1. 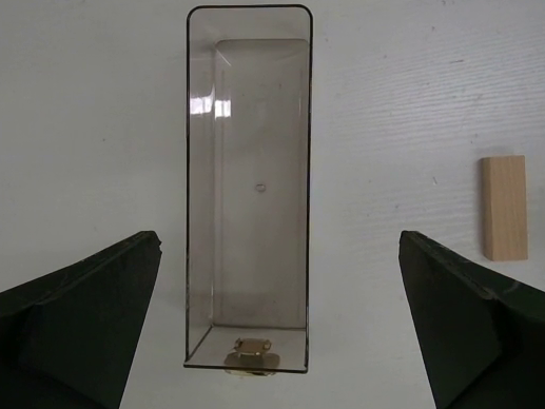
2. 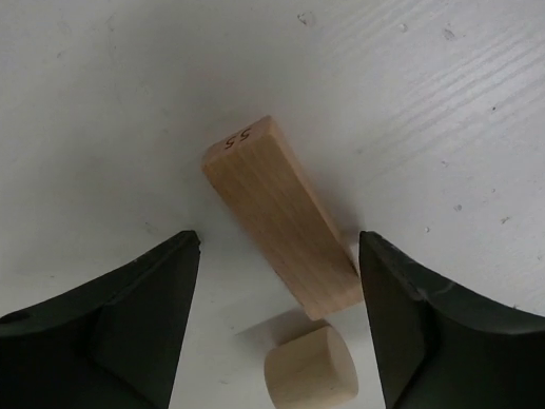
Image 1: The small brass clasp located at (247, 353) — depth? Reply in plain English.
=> I'd estimate 11.1 in.
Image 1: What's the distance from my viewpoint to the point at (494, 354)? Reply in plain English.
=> 3.1 in or so.
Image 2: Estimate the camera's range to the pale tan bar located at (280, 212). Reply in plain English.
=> Roughly 5.1 in from the viewpoint.
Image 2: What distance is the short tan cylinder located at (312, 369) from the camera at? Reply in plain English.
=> It's 6.3 in away.
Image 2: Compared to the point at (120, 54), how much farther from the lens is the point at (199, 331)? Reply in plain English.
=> Just about 2.4 in.
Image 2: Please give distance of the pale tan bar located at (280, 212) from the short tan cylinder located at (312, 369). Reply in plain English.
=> They're about 2.7 in apart.
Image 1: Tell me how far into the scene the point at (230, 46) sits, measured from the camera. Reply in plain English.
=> It's about 12.2 in away.
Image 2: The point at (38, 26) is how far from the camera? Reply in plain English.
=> Roughly 4.5 in from the viewpoint.
